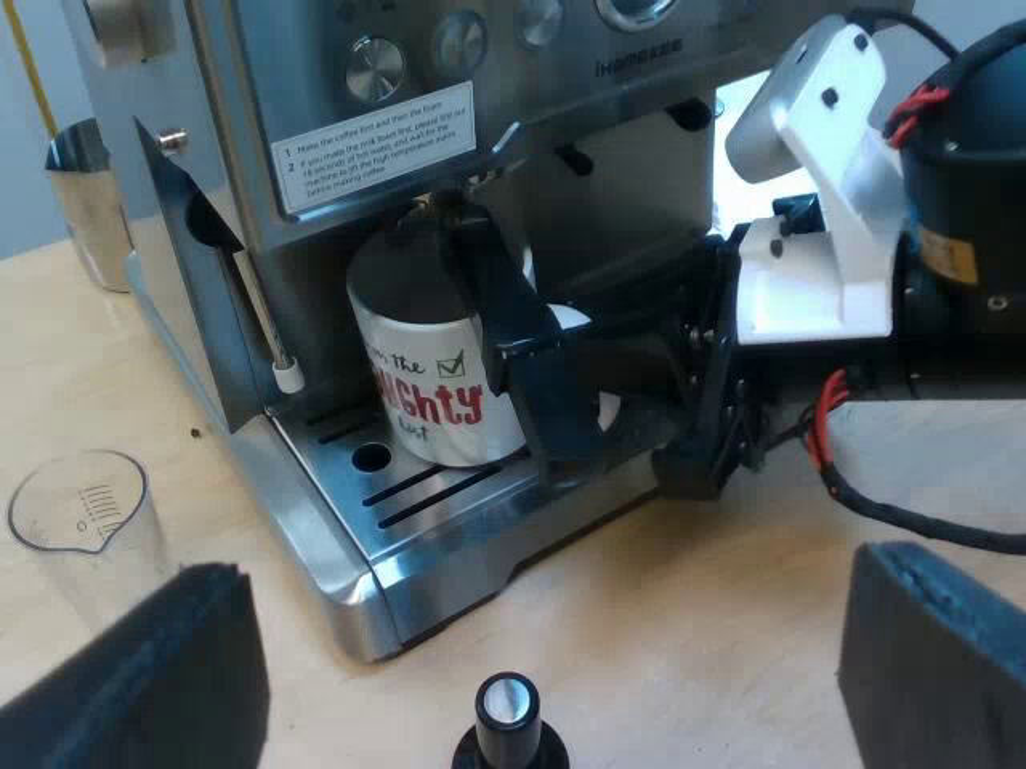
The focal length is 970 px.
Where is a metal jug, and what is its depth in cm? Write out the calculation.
Location: (82, 201)
Edges: (66, 129), (120, 292)
Size in pixels = sqrt((120 - 66)**2 + (292 - 129)**2) = 172 px
True size ~ 10.4 cm
Distance from the camera = focal length * true size / size in pixels = 970 * 10.4 / 172 = 58.7 cm
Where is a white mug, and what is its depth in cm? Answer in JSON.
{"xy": [420, 362], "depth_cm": 41.8}
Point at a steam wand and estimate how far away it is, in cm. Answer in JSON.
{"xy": [265, 329], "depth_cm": 44.3}
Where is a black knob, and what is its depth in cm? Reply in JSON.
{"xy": [507, 712], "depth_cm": 36.6}
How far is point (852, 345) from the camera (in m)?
0.339
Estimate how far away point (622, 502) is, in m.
0.497
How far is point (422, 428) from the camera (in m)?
0.453
